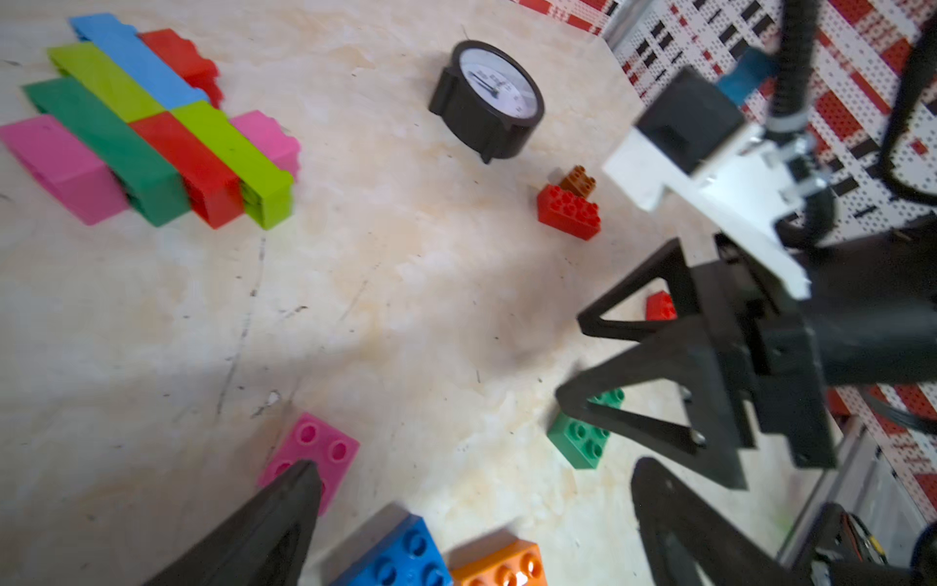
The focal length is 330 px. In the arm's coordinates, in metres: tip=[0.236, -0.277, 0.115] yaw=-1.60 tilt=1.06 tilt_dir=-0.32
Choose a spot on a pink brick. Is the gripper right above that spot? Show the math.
Pink brick: pixel (317, 442)
Spot straight below the gripper: (384, 484)
Gap right in the picture ≈ -0.038 m
Gap up in the picture ≈ 0.016 m
Picture right, in the arm's axes = (cos(yaw), sin(yaw)) = (cos(-1.60), sin(-1.60)) = (-0.029, -1.000)
Picture up, in the arm's axes = (-sin(yaw), cos(yaw)) = (1.000, -0.029)
Move = gap right × picture right + gap up × picture up = -0.038 × (-0.029, -1.000) + 0.016 × (1.000, -0.029) = (0.017, 0.038) m
Goal = tip + move = (0.236, -0.277) + (0.017, 0.038) = (0.253, -0.239) m
Length of the move = √(0.017² + 0.038²) = 0.042 m
Lined up (within 0.02 m)? 0.042 ≥ 0.02, so no
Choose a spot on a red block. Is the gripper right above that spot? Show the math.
Red block: pixel (567, 212)
Spot straight below the gripper: (384, 484)
Gap right in the picture ≈ 0.142 m
Gap up in the picture ≈ 0.214 m
Picture right, in the arm's axes = (cos(yaw), sin(yaw)) = (cos(-1.60), sin(-1.60)) = (-0.029, -1.000)
Picture up, in the arm's axes = (-sin(yaw), cos(yaw)) = (1.000, -0.029)
Move = gap right × picture right + gap up × picture up = 0.142 × (-0.029, -1.000) + 0.214 × (1.000, -0.029) = (0.210, -0.148) m
Goal = tip + move = (0.236, -0.277) + (0.210, -0.148) = (0.446, -0.425) m
Length of the move = √(0.210² + (-0.148)²) = 0.257 m
Lined up (within 0.02 m)? 0.257 ≥ 0.02, so no
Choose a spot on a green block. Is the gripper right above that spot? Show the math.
Green block: pixel (86, 62)
Spot straight below the gripper: (384, 484)
Gap right in the picture ≈ -0.180 m
Gap up in the picture ≈ 0.172 m
Picture right, in the arm's axes = (cos(yaw), sin(yaw)) = (cos(-1.60), sin(-1.60)) = (-0.029, -1.000)
Picture up, in the arm's axes = (-sin(yaw), cos(yaw)) = (1.000, -0.029)
Move = gap right × picture right + gap up × picture up = -0.180 × (-0.029, -1.000) + 0.172 × (1.000, -0.029) = (0.177, 0.175) m
Goal = tip + move = (0.236, -0.277) + (0.177, 0.175) = (0.413, -0.102) m
Length of the move = √(0.177² + 0.175²) = 0.249 m
Lined up (within 0.02 m)? 0.249 ≥ 0.02, so no
